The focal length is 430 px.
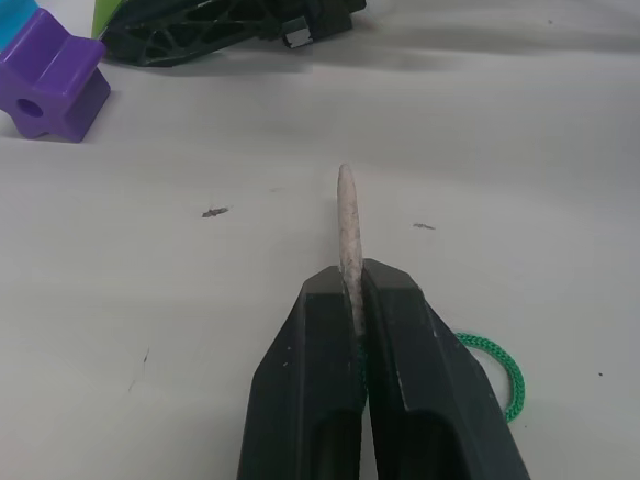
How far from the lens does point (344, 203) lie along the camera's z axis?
4.58 inches

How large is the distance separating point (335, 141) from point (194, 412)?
0.089 m

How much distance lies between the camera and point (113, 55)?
162mm

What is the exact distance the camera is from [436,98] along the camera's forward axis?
15.1cm

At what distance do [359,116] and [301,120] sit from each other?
2.0cm

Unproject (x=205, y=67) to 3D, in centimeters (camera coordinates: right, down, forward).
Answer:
(-4.4, -6.5, 16.3)

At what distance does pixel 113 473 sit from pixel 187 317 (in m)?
0.035

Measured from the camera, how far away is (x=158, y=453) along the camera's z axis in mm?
89

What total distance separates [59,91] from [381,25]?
123 mm

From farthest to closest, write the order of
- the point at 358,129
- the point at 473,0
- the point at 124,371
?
1. the point at 473,0
2. the point at 358,129
3. the point at 124,371

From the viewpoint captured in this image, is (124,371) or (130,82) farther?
(130,82)

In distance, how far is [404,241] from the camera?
0.117 m

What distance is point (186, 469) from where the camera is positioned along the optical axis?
8.7 cm

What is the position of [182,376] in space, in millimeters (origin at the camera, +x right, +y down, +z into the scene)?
(-31, 31, 97)

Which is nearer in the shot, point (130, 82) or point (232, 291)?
point (232, 291)

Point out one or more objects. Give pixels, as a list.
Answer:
- lace (514, 376)

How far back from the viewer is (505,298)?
0.352 feet

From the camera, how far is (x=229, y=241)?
0.386 ft
